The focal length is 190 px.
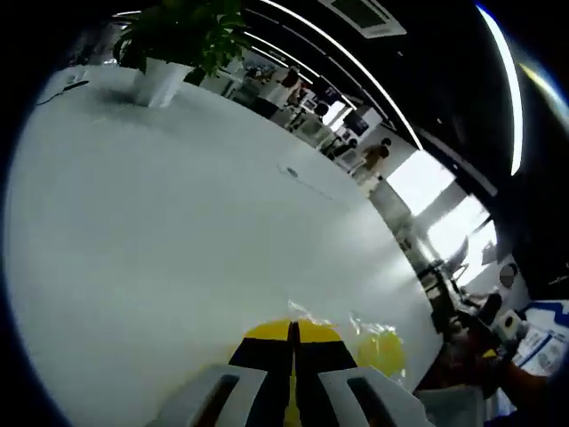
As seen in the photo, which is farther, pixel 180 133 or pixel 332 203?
pixel 332 203

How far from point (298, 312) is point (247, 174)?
0.27 metres

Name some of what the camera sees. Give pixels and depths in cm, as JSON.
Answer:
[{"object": "round block", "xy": [381, 350], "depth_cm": 19.8}]

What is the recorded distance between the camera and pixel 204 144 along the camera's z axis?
1.049 ft

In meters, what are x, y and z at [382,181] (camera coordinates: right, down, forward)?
(0.727, -0.426, 1.395)

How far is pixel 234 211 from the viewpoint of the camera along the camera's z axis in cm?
25.6

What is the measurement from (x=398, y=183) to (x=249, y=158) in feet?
18.23

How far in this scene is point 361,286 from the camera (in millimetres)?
343

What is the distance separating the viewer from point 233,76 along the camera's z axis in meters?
2.06

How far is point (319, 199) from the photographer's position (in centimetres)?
50.1

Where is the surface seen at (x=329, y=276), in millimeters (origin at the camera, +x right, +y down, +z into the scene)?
(57, 71, 299)

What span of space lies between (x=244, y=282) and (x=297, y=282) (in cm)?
7.7

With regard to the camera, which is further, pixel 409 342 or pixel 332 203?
pixel 332 203

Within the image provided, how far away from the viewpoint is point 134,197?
0.15 m

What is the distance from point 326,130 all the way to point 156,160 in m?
2.70

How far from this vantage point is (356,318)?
269mm

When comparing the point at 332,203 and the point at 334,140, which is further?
the point at 334,140

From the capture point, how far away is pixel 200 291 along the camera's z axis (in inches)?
6.01
